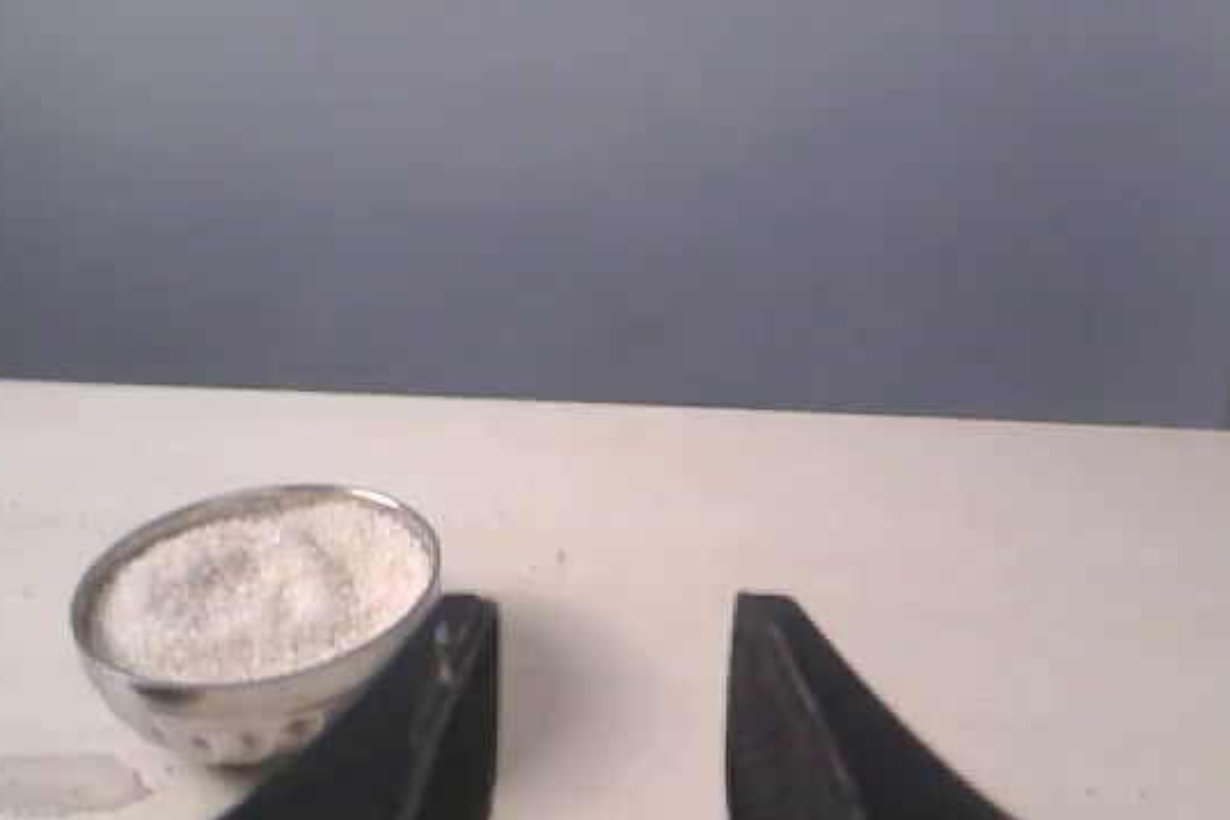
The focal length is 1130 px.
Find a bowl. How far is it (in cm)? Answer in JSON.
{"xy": [248, 722], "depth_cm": 39.7}
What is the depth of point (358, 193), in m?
0.997
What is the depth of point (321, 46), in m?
0.947
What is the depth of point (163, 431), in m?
0.702
